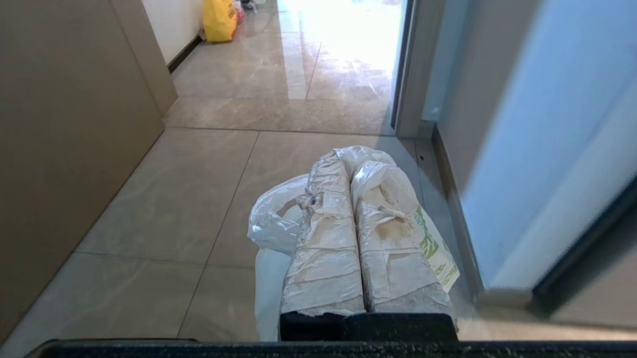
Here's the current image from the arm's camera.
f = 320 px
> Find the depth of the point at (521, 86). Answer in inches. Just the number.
24.6
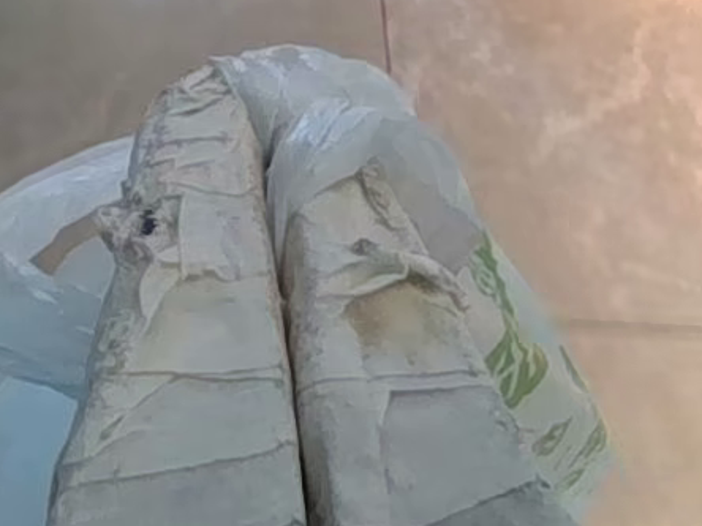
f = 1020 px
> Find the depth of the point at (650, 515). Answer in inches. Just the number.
34.6
